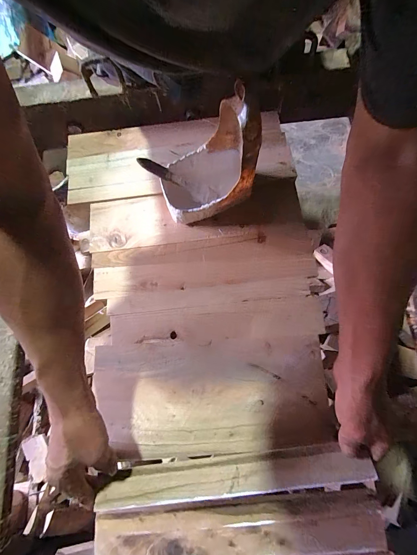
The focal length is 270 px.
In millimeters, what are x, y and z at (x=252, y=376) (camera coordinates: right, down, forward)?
(71, 156, 428)

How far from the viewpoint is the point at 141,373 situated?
1.446ft

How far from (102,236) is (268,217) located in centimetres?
32.8

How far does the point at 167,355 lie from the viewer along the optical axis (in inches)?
17.60

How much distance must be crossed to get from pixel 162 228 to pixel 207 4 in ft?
1.144

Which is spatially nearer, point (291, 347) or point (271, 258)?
point (291, 347)

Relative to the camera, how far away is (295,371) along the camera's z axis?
42.5 cm

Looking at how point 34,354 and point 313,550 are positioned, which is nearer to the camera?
point 34,354

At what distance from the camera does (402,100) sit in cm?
20.6

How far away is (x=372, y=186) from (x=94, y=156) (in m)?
0.519

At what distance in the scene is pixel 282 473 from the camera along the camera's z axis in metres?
0.351

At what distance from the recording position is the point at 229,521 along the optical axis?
38.1 cm

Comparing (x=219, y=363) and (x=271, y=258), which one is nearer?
(x=219, y=363)

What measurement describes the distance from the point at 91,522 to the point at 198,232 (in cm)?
106.1

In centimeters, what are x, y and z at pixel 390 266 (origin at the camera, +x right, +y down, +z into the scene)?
(18.1, -1.1, 26.8)

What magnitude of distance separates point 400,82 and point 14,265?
1.188 ft

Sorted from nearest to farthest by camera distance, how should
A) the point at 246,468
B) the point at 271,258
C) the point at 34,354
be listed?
the point at 34,354 → the point at 246,468 → the point at 271,258

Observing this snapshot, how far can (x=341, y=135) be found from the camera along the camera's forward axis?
1.443 metres

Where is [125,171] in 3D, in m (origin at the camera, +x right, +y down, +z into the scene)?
(-0.172, -0.220, 0.557)

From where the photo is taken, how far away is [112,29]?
0.751 feet

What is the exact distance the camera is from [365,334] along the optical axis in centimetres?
29.2

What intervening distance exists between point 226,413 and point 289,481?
4.54 inches

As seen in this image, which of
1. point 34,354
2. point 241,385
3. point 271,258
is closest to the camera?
point 34,354
